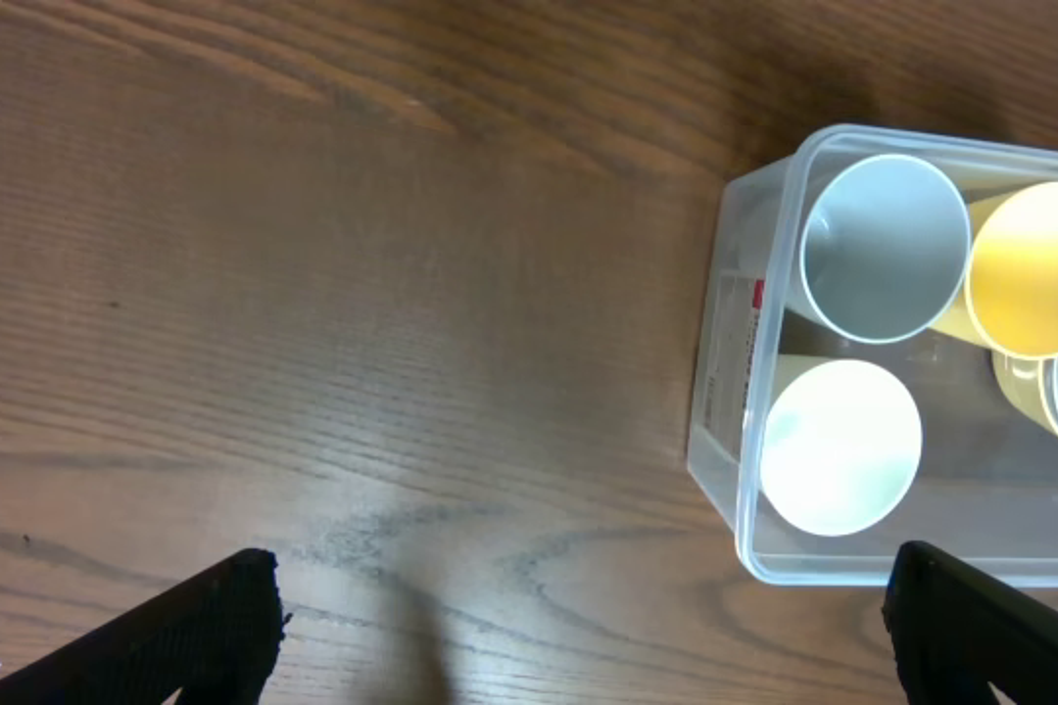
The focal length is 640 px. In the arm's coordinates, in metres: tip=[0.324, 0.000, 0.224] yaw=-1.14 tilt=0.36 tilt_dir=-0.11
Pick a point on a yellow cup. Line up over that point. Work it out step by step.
Yellow cup: at (1047, 267)
Going straight down, the gripper lands at: (481, 351)
Error right in the image: about 0.255 m
Error up in the image: about 0.046 m
Image right, in the arm's axes = (cos(yaw), sin(yaw)) = (cos(-1.14), sin(-1.14)) = (0.418, -0.909)
Image up, in the arm's axes = (-sin(yaw), cos(yaw)) = (0.909, 0.418)
Move = error right * image right + error up * image up = 0.255 * (0.418, -0.909) + 0.046 * (0.909, 0.418) = (0.148, -0.213) m
Target = tip + move = (0.324, 0.000) + (0.148, -0.213) = (0.472, -0.213) m
Distance to move = sqrt(0.148^2 + (-0.213)^2) = 0.259 m
Already lined up (within 0.02 m)? 0.259 >= 0.02, so no
